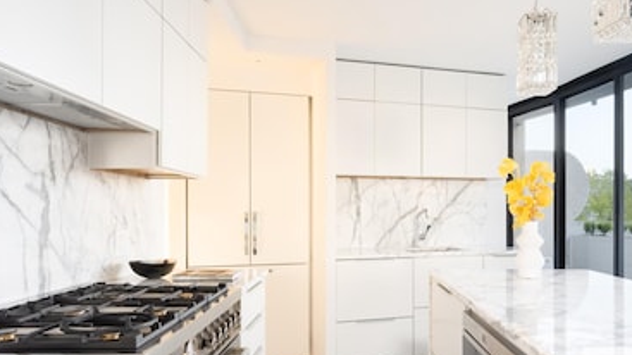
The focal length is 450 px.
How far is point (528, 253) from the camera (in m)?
2.217
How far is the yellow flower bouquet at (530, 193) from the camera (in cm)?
221.9
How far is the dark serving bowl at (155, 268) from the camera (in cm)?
214.6
